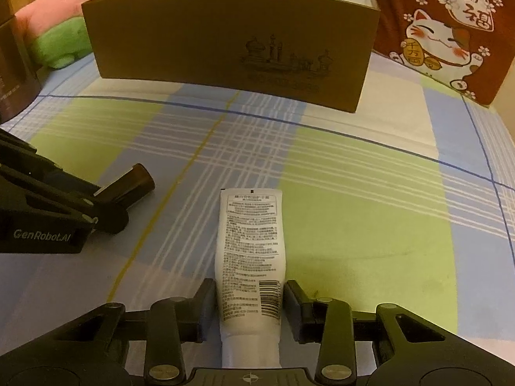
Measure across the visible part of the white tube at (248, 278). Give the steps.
Physical size ≈ 3.5 cm
Endpoints: (214, 278), (285, 278)
Size in pixels = 285 - 214 = 71 px
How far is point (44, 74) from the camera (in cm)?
37.8
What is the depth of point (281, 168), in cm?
23.4
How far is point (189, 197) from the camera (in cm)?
21.6
